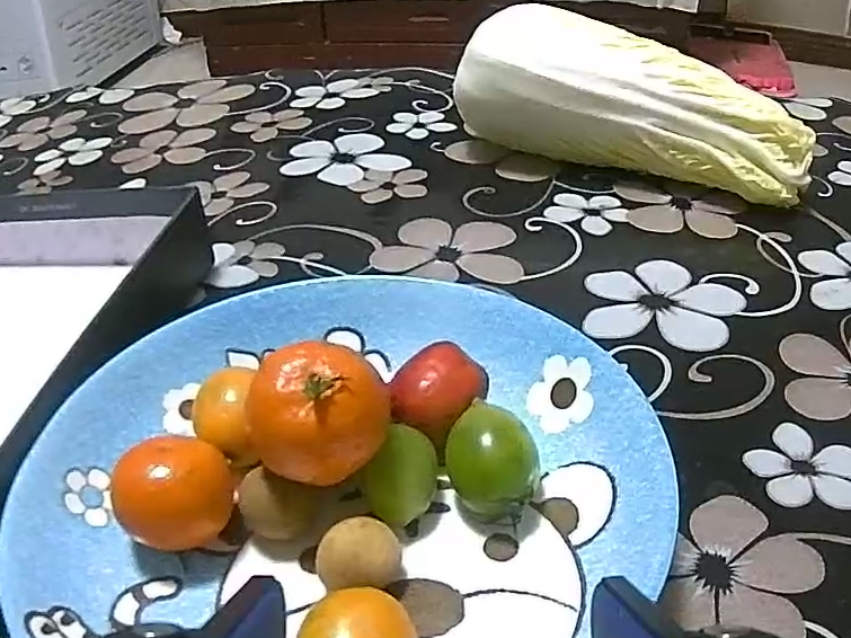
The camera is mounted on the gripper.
With the gripper camera view in mind, would the tangerine be narrower than 0.8 in? Yes or no?
no
To get the tangerine over to the blue plate at (x=606, y=397), would it have to go right or left in the image?
right
